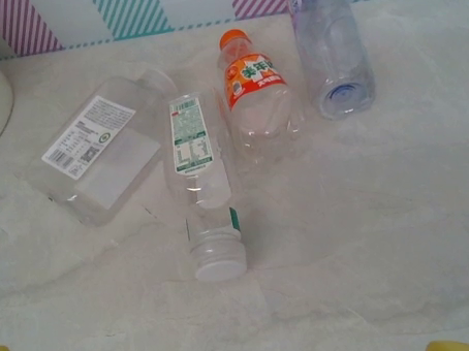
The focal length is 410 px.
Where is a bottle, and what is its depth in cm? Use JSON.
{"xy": [333, 53], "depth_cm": 33.9}
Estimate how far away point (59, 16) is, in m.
0.538
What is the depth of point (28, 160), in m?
0.467
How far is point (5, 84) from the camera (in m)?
0.529
